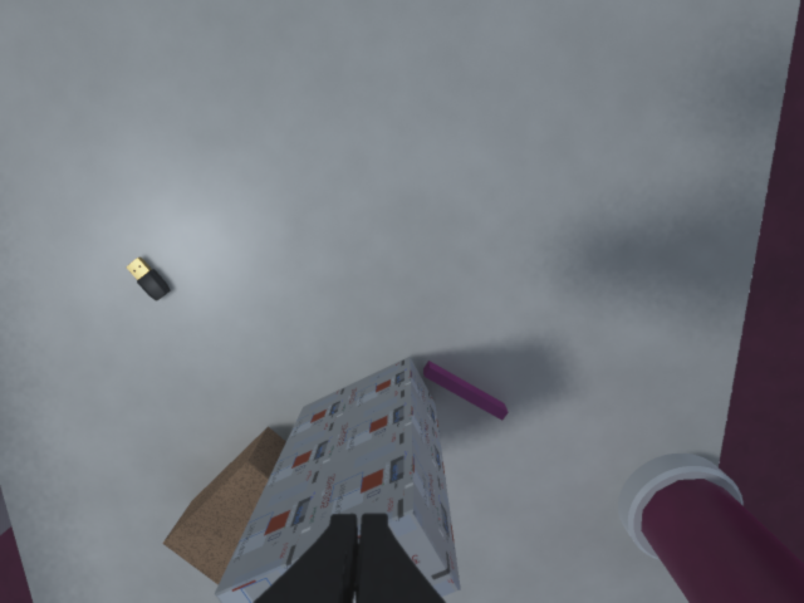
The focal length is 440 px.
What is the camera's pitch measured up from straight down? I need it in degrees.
14°
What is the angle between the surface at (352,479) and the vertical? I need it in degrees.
0°
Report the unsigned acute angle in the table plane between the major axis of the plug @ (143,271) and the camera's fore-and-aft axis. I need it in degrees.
38°
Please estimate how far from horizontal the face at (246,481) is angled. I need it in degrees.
0°
